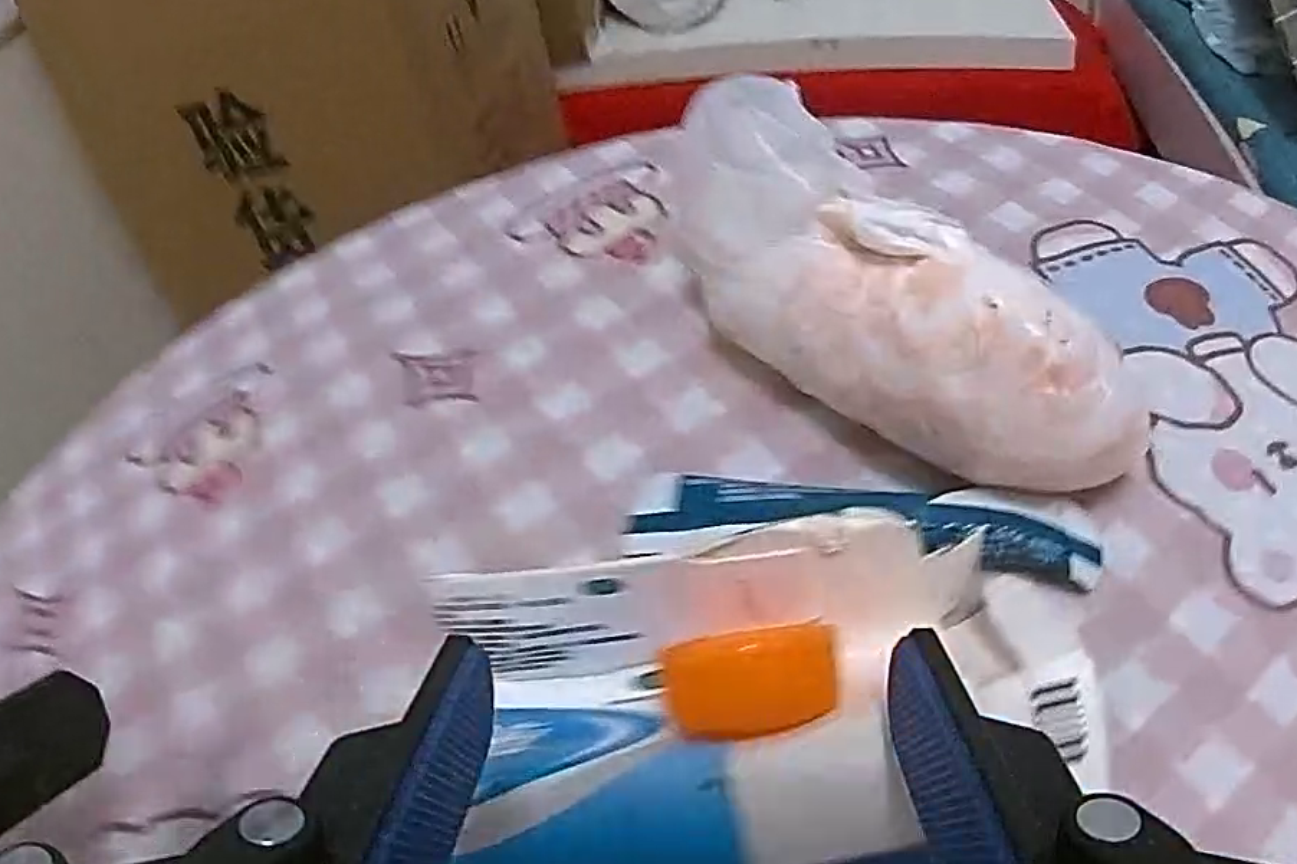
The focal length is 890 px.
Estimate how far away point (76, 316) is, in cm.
80.1
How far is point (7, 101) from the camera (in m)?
0.66
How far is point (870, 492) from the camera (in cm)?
18.7
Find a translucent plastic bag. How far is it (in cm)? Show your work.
Position in the image: (873, 302)
Edge pixels: (821, 402), (958, 226)
Apparent size = sqrt((958 - 821)^2 + (402 - 226)^2) = 223 px
True size: about 4.7 cm
Distance = focal length * true size / apparent size = 890 * 4.7 / 223 = 18.8 cm
